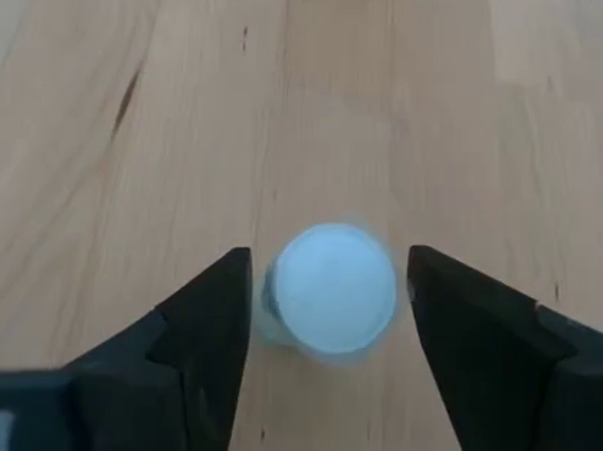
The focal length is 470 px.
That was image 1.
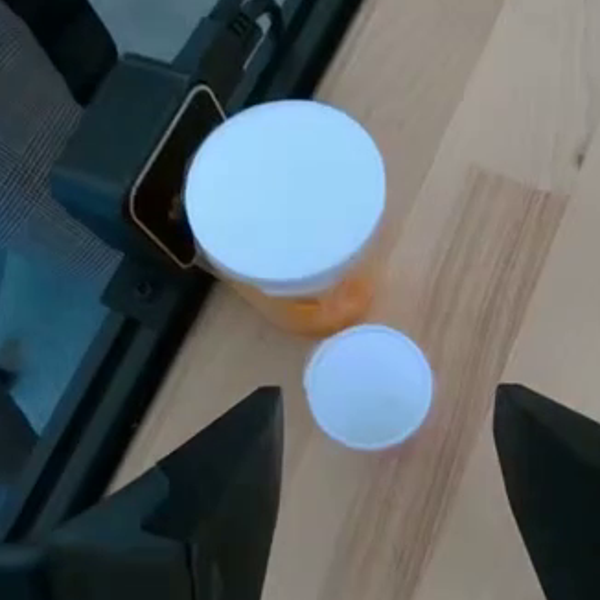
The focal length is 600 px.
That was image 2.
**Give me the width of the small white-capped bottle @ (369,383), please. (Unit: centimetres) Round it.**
3

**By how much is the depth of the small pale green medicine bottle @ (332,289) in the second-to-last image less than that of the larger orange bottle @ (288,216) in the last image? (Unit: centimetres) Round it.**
4

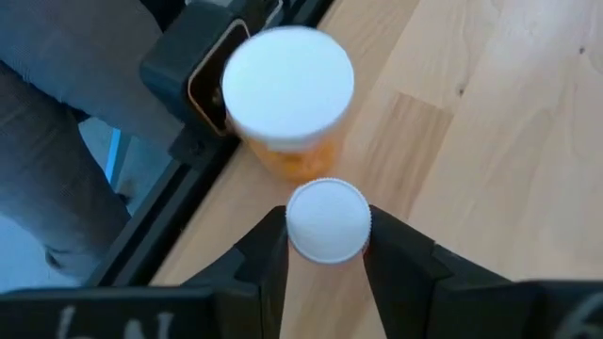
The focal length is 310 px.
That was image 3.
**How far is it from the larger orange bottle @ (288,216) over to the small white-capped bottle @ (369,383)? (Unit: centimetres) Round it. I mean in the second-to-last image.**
4

